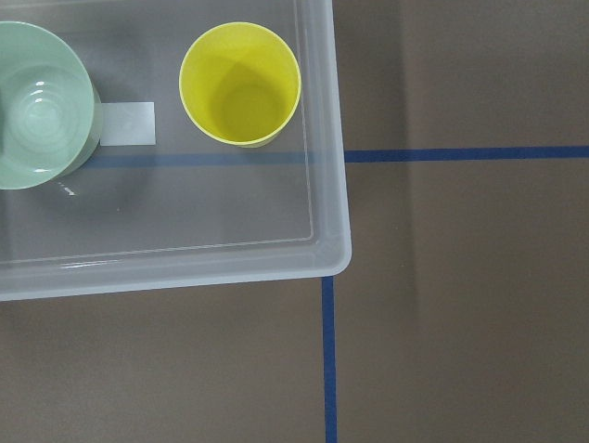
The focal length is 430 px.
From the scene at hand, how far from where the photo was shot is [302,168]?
1.169 ft

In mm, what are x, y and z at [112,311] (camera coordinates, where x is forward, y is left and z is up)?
(353, 149, -74)

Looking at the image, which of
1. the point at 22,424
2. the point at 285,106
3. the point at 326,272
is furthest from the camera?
the point at 22,424

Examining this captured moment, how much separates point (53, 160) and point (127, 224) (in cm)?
7.8

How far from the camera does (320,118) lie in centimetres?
31.4

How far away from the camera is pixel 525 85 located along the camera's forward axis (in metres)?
0.360

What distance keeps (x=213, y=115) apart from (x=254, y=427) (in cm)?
25.6

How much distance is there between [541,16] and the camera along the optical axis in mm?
359

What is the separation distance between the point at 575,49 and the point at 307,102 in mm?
230

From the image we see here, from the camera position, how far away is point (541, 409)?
365 mm

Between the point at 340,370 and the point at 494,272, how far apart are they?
153 millimetres

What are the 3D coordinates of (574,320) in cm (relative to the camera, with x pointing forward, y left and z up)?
(36.4, -23.8, -8.4)

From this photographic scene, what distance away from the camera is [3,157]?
34.3 centimetres

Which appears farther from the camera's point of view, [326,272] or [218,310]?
[218,310]

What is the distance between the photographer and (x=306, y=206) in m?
0.357

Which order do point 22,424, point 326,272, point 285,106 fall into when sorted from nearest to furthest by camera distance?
point 326,272 < point 285,106 < point 22,424

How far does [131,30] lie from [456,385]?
399 mm

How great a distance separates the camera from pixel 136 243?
353 millimetres

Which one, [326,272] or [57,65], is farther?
[57,65]

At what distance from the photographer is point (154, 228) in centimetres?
35.4

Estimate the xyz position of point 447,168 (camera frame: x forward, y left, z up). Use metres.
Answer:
(0.359, -0.127, 0.044)

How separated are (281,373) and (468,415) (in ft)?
0.534

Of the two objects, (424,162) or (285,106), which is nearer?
(285,106)
